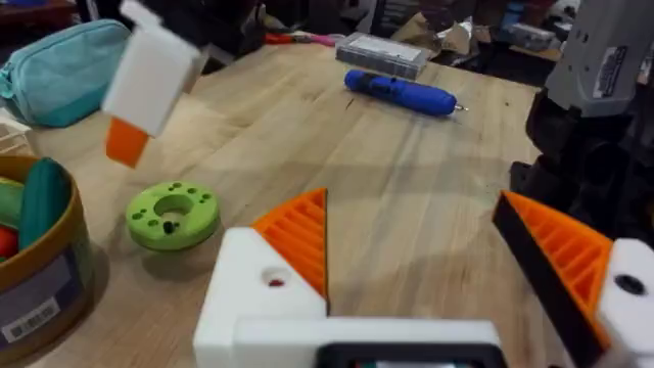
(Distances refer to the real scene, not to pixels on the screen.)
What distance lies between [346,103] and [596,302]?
0.564 m

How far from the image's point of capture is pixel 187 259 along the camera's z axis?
35.2 centimetres

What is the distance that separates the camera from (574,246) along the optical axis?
0.528 feet

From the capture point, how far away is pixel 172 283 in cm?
32.9

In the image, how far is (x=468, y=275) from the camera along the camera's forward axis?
37.4 cm

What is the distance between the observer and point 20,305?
0.233 metres

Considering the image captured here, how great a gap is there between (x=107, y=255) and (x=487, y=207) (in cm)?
42.6

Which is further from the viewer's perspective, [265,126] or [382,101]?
[382,101]

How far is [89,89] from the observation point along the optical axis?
0.531 metres

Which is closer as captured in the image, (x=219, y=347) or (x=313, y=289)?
(x=219, y=347)

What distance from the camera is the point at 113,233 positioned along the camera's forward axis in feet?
1.207

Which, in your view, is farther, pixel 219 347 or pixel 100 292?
pixel 100 292

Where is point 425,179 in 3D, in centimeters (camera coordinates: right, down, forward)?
(13.7, -1.1, 50.1)

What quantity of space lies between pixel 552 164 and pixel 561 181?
0.021 m

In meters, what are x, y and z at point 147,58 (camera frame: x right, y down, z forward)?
(-0.111, -0.081, 0.234)

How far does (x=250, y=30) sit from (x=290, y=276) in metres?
0.757

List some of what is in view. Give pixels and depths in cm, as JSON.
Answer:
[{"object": "screwdriver", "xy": [401, 92], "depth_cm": 65.9}, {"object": "teal pouch", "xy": [64, 59], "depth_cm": 50.3}]

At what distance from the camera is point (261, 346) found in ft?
0.347
